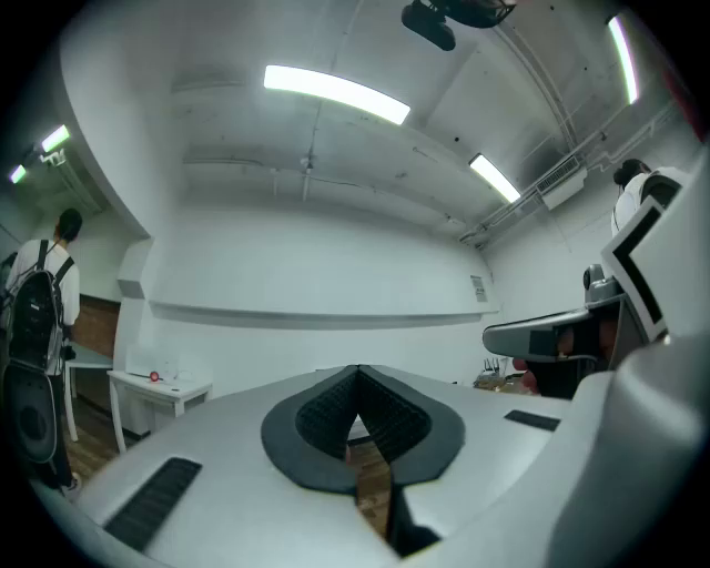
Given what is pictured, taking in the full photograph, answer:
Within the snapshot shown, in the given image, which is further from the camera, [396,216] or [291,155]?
[396,216]

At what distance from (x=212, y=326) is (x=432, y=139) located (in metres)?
3.162

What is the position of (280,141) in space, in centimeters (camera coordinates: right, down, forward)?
(-89.5, -165.0, 151.1)

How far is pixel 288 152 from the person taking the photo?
5.429 ft

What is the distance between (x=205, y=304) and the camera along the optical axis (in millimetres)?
1271

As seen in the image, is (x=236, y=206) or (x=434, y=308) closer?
(x=236, y=206)

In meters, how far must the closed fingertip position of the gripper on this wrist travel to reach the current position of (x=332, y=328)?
1.750

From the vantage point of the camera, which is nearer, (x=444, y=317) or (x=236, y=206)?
(x=236, y=206)

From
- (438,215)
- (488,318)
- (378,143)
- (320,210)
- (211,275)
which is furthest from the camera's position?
(488,318)

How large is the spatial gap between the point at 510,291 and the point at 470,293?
1.195 m

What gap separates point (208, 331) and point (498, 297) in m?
5.040

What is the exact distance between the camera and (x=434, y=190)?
2.243 metres

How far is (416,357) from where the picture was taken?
202.7 cm

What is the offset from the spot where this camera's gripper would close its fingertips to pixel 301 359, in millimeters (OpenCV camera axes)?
(-565, 725, 1436)

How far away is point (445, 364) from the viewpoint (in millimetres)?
2163

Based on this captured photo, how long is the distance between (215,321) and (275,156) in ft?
6.556

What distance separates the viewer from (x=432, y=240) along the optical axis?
9.394 ft

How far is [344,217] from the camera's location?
226.6cm

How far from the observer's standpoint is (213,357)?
1230mm

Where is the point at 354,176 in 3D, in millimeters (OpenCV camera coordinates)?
(-32, -1417, 2030)

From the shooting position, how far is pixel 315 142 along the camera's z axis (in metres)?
1.601

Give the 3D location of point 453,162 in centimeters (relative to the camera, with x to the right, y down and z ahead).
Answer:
(128.7, -160.8, 177.6)

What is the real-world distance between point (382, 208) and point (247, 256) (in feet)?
6.409

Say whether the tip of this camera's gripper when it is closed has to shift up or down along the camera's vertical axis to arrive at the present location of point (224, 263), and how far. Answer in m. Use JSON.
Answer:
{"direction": "up", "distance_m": 0.250}

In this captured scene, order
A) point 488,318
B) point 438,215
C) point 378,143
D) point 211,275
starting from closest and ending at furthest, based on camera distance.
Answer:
point 211,275 < point 378,143 < point 438,215 < point 488,318

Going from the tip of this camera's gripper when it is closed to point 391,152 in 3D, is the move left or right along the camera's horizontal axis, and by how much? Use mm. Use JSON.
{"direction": "right", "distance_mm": 416}

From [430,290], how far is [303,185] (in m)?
2.323
